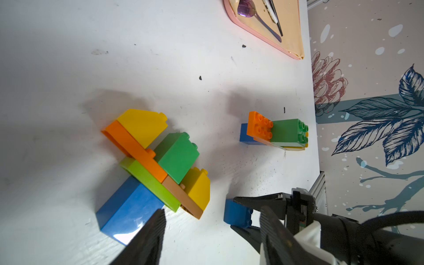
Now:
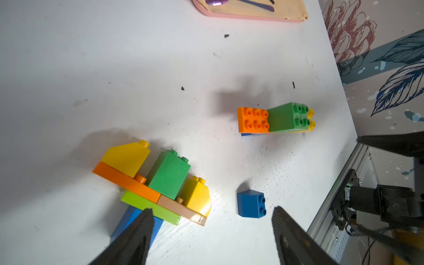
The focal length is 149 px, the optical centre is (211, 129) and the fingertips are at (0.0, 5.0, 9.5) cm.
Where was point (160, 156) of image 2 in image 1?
[169, 136]
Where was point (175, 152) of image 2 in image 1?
[188, 135]
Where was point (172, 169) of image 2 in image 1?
[183, 153]
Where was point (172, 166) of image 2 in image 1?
[183, 149]
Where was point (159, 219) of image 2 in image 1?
[161, 202]
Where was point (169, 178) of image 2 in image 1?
[178, 160]
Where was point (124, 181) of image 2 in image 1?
[136, 149]
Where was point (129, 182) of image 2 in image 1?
[140, 152]
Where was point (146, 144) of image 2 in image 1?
[165, 118]
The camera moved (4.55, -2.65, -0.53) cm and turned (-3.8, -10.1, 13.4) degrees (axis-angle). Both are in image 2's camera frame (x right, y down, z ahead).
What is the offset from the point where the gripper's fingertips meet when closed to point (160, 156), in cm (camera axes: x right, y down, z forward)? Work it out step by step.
In image 1: (169, 136)
Lens distortion: small
Without the rotation = (169, 136) rotated by (3.8, 10.1, -13.4) degrees = (198, 132)
Disparity in x = 198 − 160 = 38 px
Pixels from centre = 198 − 211 = -13 px
Depth = (focal length × move right − pixels from centre × move ahead) ÷ disparity = (149 × 4.55 − (-13) × (-0.53)) ÷ 38 = (677.95 − 6.89) ÷ 38 = 671.06 ÷ 38 = 17.7 cm
Right of the camera ≈ -6.0 cm
Down from the camera ≈ 2.9 cm
From the fingertips = (right, down, depth) − fingertips = (-6.0, 2.9, 17.7) − (0.0, 5.0, 9.5) = (-6.0, -2.1, 8.2) cm
If I closed now, would that point be between the fingertips? no
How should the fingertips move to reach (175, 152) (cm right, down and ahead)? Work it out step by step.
In image 1: (188, 135)
Lens distortion: small
Without the rotation = (188, 135) rotated by (3.8, 10.1, -13.4) degrees = (215, 127)
Disparity in x = 215 − 175 = 40 px
Pixels from centre = 215 − 211 = 4 px
Depth = (focal length × move right − pixels from centre × move ahead) ÷ disparity = (149 × 4.55 − 4 × (-0.53)) ÷ 40 = (677.95 − (-2.12)) ÷ 40 = 680.07 ÷ 40 = 17.0 cm
Right of the camera ≈ -4.1 cm
Down from the camera ≈ 2.4 cm
From the fingertips = (right, down, depth) − fingertips = (-4.1, 2.4, 17.0) − (0.0, 5.0, 9.5) = (-4.1, -2.6, 7.5) cm
If I closed now, would that point be between the fingertips? no
